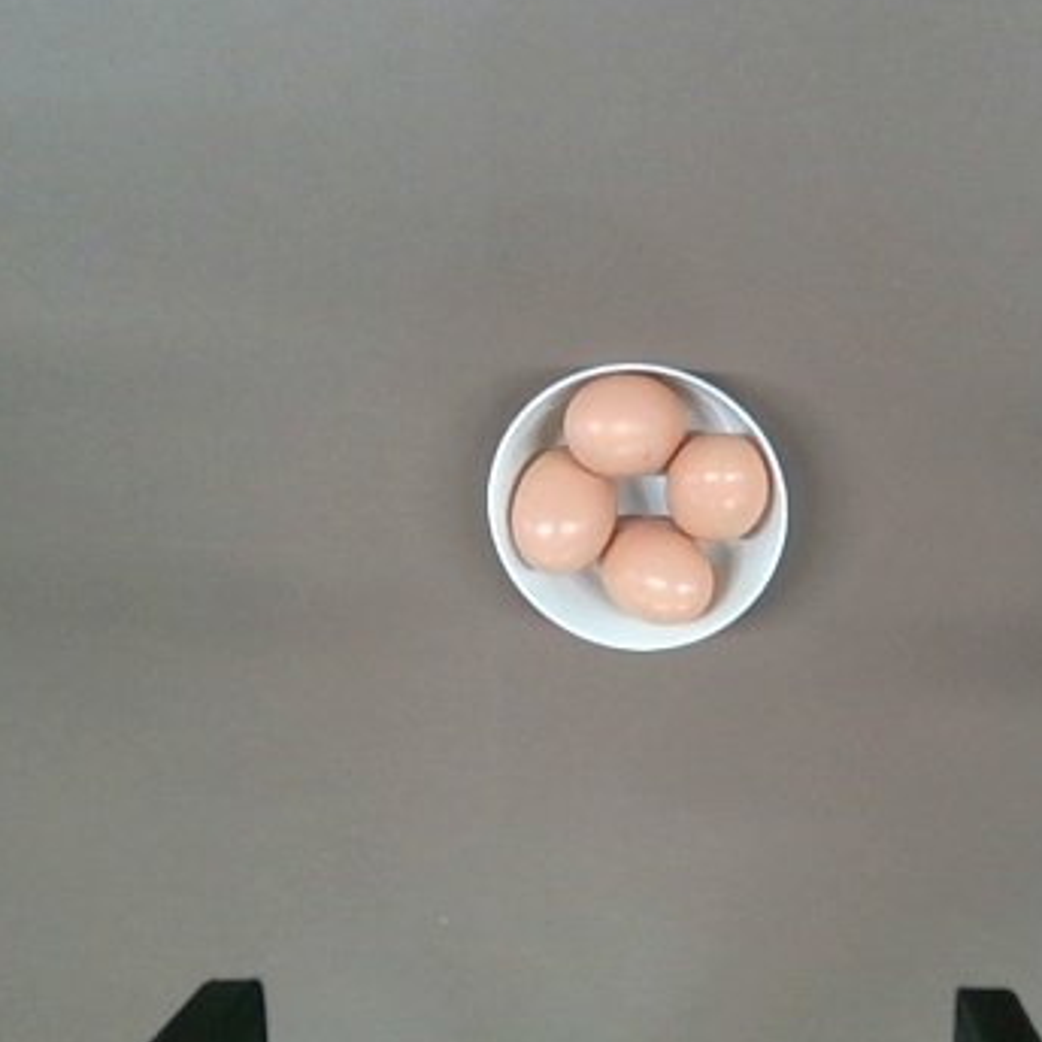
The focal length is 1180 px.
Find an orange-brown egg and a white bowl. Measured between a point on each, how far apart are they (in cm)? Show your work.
Orange-brown egg: pixel (661, 580), depth ≈ 46.7 cm
White bowl: pixel (574, 598), depth ≈ 48.5 cm
Difference across the image ≈ 3.8 cm
Depth difference = 48.5 - 46.7 = 1.8 cm
Total distance = sqrt(difference across the image^2 + depth difference^2) = sqrt(3.8^2 + 1.8^2) = 4.2 cm
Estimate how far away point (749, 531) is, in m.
0.472
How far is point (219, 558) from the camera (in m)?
0.533
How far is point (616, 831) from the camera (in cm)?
57.3
